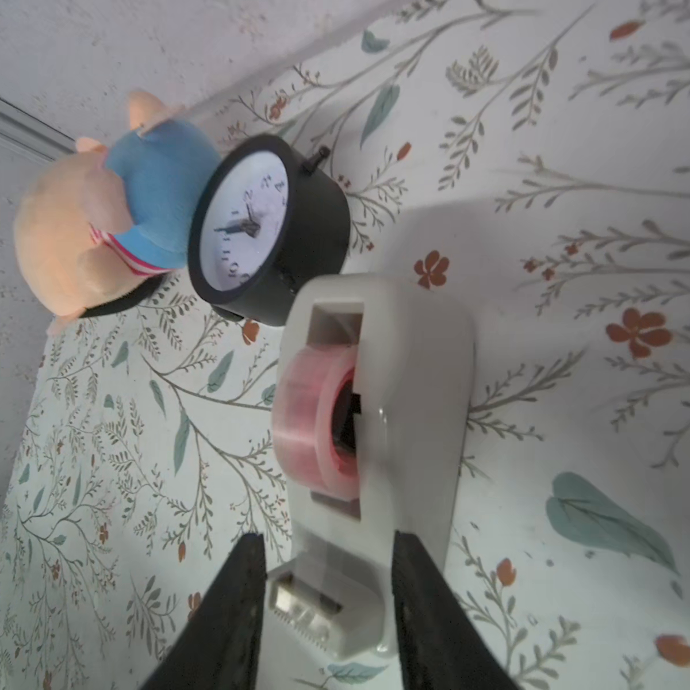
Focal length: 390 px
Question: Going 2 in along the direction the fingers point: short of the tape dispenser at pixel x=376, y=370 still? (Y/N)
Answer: N

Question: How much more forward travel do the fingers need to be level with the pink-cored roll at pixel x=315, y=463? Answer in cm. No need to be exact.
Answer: 2 cm

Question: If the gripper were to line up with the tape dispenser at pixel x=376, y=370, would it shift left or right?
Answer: right

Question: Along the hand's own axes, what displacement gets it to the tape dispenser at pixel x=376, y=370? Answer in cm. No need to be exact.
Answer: 1 cm to the right, 3 cm up and 4 cm forward

